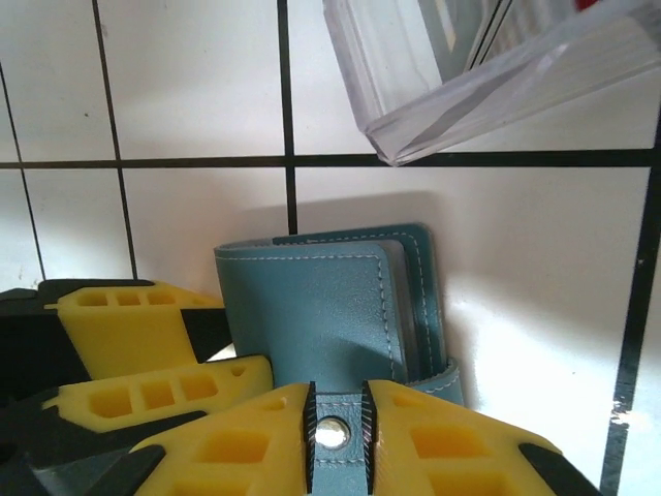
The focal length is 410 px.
Tell me whether the jaws would still fall short of the holder at (310, 310) once pushed 5.6 centimeters along their axis. True or false? -> False.
Could you tell me how far to the left or right the holder at (310, 310) is from the fingers? Report lengths in centimetres. Use a full sentence. -> The lateral shift required before the jaws line up with the holder at (310, 310) is 0.8 centimeters left.
